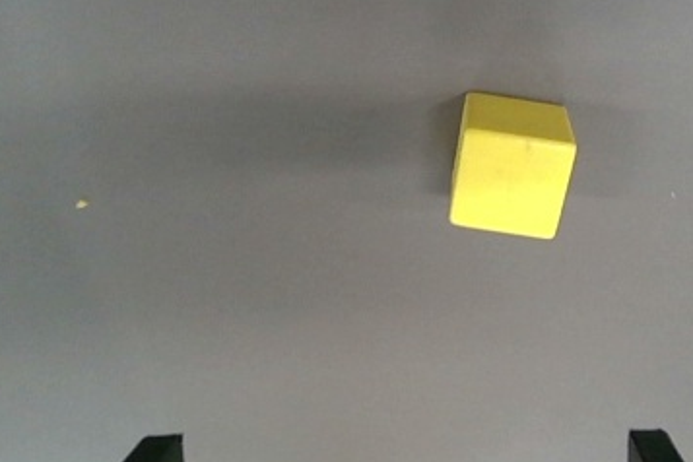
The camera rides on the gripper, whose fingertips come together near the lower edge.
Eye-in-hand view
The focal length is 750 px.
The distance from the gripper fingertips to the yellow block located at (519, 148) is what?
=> roughly 7.3 in
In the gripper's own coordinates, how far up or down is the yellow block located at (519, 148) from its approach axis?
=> up: 2.0 in
